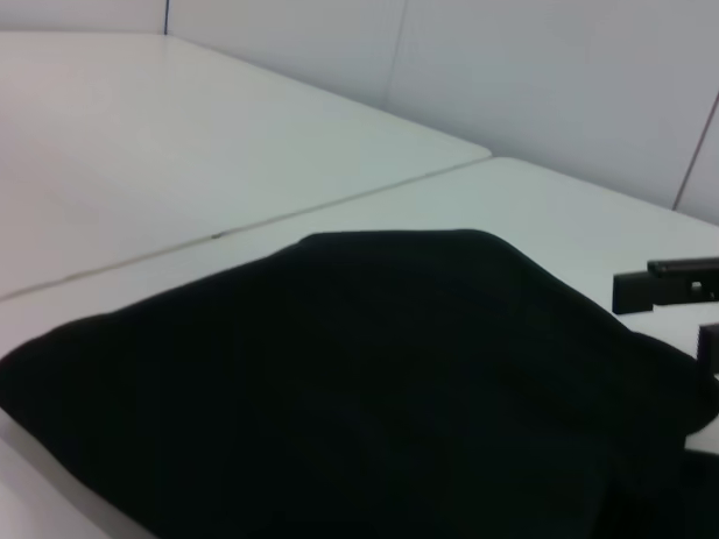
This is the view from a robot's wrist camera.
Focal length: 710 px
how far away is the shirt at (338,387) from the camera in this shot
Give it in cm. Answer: ~33.4 cm
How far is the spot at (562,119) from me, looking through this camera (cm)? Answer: ~80.8 cm
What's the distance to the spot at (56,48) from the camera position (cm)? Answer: ~85.4 cm
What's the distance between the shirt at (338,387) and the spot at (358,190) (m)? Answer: ~0.308 m
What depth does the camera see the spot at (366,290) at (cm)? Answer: ~41.9 cm
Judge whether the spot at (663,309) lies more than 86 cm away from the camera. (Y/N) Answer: N
